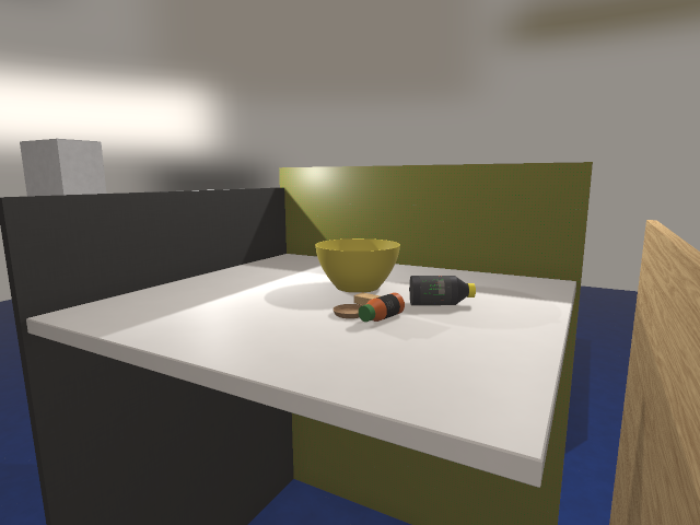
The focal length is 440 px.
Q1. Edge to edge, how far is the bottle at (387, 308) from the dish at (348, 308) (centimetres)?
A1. 1.1cm.

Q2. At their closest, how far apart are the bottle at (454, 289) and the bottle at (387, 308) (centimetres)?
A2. 4.7cm.

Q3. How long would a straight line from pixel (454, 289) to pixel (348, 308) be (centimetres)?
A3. 21.6cm.

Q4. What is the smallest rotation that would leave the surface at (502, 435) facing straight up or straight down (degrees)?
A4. 0 deg.

